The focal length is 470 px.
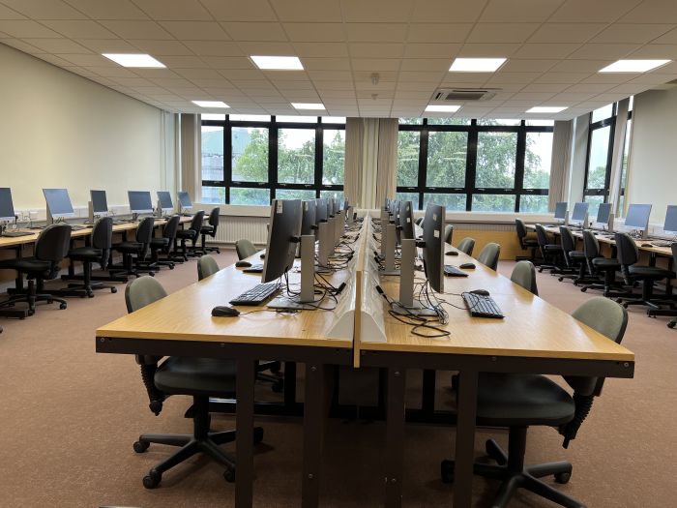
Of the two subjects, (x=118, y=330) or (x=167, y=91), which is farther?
(x=167, y=91)

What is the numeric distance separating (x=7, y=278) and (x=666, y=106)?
356 inches

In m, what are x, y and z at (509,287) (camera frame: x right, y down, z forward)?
(0.99, 0.20, 2.73)

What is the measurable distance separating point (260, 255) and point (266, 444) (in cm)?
190

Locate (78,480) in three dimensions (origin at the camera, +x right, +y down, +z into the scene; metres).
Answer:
(-1.07, 0.93, 1.94)

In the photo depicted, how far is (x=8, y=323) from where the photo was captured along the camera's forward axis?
4250mm

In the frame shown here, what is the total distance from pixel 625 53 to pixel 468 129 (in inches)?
190

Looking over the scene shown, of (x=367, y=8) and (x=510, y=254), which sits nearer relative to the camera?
(x=367, y=8)

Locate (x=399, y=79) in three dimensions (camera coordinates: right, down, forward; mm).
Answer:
(821, -2328, 6277)

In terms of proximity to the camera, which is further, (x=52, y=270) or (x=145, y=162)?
(x=145, y=162)

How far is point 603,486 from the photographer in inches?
79.0

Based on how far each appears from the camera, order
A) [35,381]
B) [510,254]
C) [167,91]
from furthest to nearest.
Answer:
1. [510,254]
2. [167,91]
3. [35,381]

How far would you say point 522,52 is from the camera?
506 cm

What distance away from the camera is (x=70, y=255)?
545 cm

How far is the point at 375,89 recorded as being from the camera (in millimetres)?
6875

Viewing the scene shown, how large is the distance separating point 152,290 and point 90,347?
1.82m

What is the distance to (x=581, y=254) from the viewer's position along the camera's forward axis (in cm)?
691

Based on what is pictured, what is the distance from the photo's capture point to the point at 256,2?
3967 millimetres

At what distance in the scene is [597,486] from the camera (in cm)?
200

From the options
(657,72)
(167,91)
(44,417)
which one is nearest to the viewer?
(44,417)

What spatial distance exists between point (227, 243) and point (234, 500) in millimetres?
8689

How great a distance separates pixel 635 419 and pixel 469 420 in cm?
166

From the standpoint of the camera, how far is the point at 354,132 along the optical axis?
379 inches
